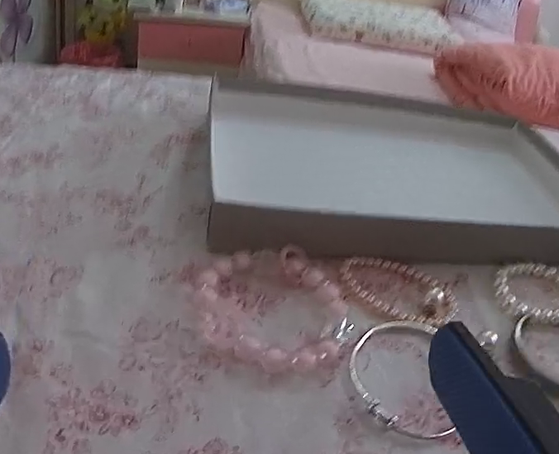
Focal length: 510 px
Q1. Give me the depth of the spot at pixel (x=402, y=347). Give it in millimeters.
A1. 253 mm or so.

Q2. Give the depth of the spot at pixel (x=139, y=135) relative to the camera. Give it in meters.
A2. Its depth is about 0.394 m.

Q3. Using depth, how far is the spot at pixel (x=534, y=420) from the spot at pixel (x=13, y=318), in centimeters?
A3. The distance is about 22.6 cm.

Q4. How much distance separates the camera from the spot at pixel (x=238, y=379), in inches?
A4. 8.8 in, roughly.

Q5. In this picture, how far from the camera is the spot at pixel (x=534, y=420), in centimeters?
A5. It's about 7.7 cm away.

